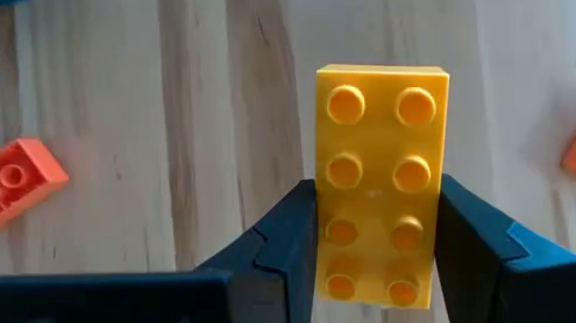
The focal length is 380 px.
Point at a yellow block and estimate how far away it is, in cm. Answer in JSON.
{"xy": [379, 101], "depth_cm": 8.7}
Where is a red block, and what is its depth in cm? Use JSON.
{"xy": [15, 179], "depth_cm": 21.9}
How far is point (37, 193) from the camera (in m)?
0.221
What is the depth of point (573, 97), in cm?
28.4
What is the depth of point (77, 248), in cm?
23.8
